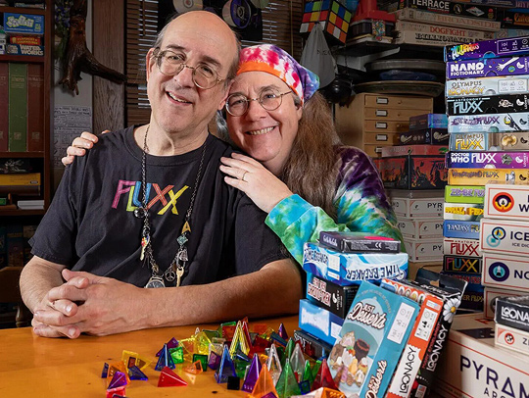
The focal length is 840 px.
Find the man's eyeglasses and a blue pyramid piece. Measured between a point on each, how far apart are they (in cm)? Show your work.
Man's eyeglasses: at (178, 65), depth ≈ 151.5 cm
Blue pyramid piece: at (225, 368), depth ≈ 106.2 cm
Difference across the image ≈ 46.8 cm
Depth difference = 151.5 - 106.2 = 45.3 cm
Distance = sqrt(difference across the image^2 + depth difference^2) = sqrt(46.8^2 + 45.3^2) = 65.1 cm
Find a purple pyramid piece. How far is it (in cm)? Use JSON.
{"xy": [252, 374], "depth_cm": 103.2}
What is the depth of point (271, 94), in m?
1.653
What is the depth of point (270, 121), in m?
1.641
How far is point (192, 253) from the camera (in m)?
1.495
